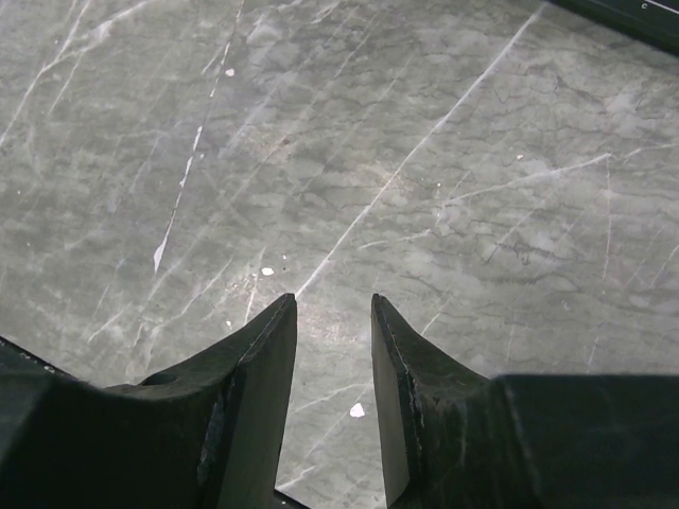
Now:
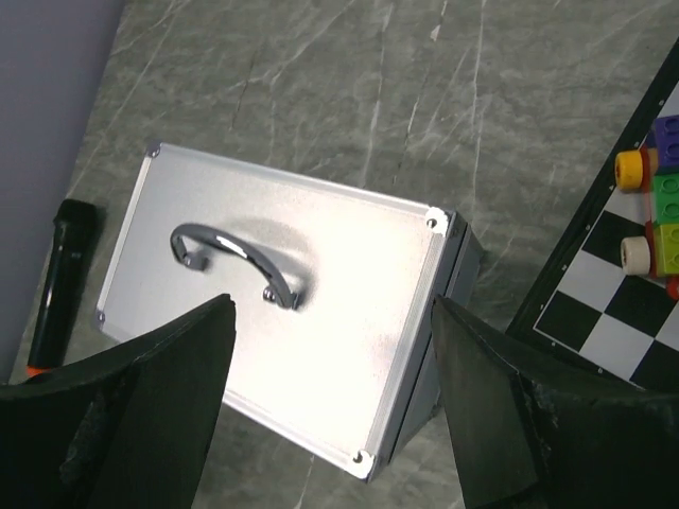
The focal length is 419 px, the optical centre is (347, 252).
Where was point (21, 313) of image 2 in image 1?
out of view
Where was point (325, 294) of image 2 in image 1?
out of view
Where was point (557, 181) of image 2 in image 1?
out of view
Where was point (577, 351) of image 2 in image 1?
out of view
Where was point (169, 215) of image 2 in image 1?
out of view
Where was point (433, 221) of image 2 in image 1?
out of view
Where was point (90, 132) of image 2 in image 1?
out of view
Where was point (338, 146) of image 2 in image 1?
out of view
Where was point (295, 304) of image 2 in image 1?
out of view
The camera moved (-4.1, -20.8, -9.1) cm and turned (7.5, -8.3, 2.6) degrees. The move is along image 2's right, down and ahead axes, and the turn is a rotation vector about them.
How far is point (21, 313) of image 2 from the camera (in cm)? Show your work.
Match in image 1: out of view, so can't triangulate
Depth ≈ 64.5 cm
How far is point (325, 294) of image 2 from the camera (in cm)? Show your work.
Match in image 1: out of view, so can't triangulate
Depth ≈ 25.0 cm
